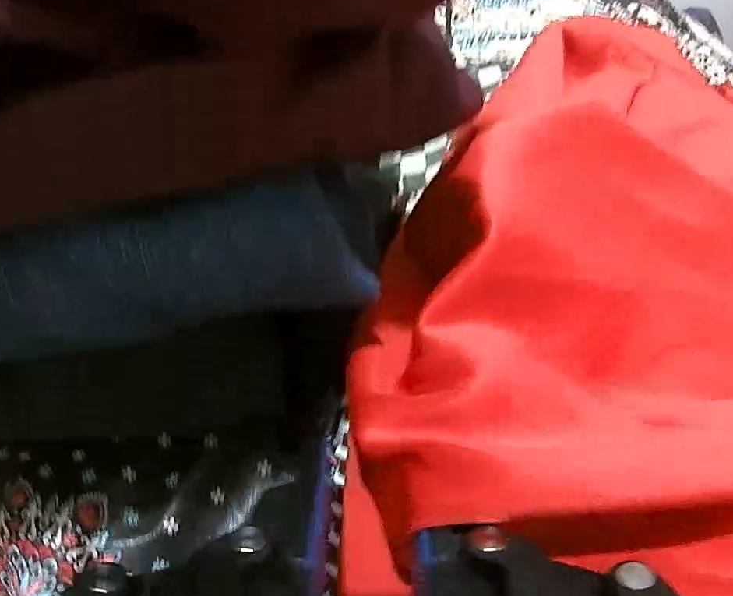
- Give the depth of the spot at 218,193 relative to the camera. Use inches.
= 3.3
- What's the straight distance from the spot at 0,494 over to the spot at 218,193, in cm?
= 15.8
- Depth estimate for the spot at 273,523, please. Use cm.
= 7.7
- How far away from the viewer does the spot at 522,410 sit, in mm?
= 95
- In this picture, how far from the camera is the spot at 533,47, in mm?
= 205
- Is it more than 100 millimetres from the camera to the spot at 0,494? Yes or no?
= yes
